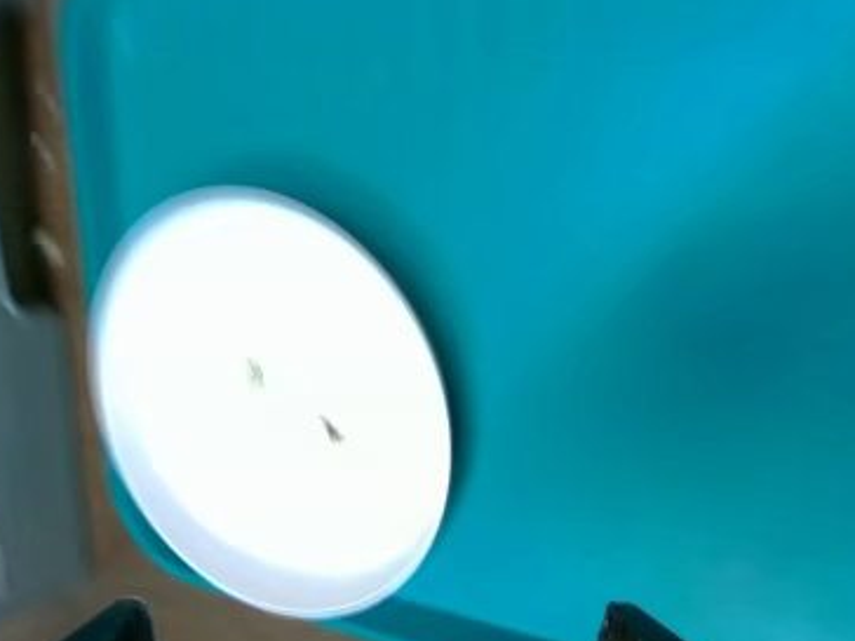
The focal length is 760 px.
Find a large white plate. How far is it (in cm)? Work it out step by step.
Location: (266, 379)
Edges: (165, 205), (377, 600)
Span in pixels = sqrt((377 - 165)**2 + (600 - 205)**2) = 448 px
True span ~ 19.1 cm
Distance = focal length * true span / span in pixels = 760 * 19.1 / 448 = 32.4 cm
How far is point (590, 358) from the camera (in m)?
0.276
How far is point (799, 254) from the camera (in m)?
0.236
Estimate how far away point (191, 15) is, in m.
0.325
